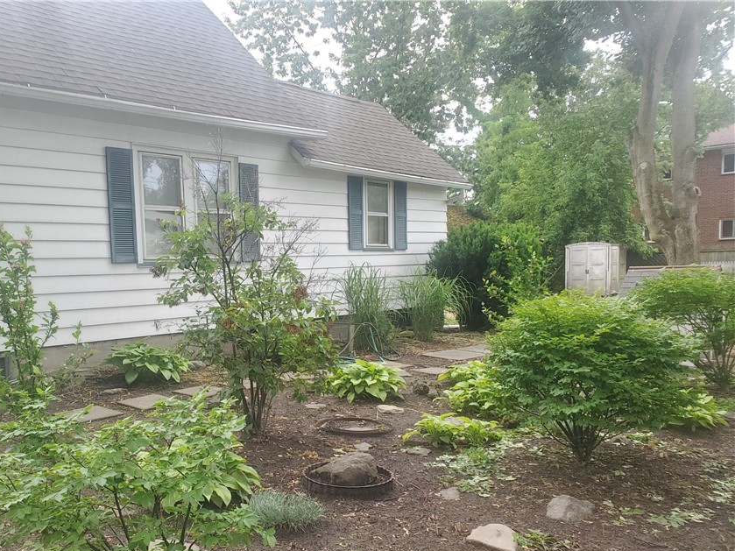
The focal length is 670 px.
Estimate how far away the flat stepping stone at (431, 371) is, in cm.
774.8
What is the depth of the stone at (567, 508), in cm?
348.0
